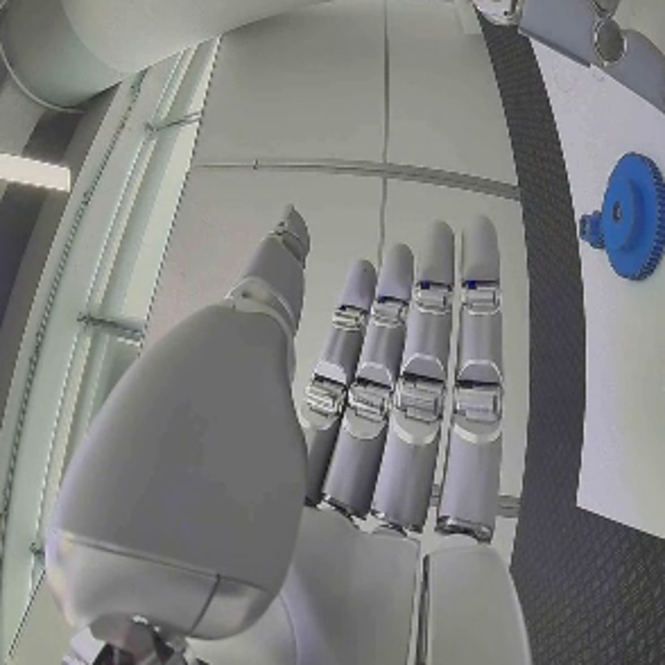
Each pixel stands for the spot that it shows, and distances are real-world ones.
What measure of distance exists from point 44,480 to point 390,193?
90.98 inches

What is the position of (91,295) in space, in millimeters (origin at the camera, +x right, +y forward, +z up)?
(-1545, 1574, 199)

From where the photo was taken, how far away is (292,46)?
1.283 meters

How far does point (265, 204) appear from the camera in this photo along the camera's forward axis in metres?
1.142

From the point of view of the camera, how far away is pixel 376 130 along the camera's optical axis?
3.737 ft

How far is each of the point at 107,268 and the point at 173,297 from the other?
96.6 cm

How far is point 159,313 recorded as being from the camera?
3.651ft

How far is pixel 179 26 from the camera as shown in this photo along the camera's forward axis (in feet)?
3.462

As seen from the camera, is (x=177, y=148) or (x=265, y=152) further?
(x=177, y=148)

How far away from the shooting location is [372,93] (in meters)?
1.172

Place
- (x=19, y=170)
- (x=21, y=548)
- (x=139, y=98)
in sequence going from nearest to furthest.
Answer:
(x=19, y=170)
(x=21, y=548)
(x=139, y=98)

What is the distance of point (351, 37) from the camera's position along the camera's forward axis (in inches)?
49.15

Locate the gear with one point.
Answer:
(632, 213)

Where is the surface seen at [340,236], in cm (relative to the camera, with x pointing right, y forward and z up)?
(3.3, 108.0, 27.1)

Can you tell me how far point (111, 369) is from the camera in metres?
1.512

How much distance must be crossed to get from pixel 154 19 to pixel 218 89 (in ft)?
1.438

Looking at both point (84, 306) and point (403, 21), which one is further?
point (84, 306)

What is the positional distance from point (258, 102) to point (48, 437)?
6.556 ft
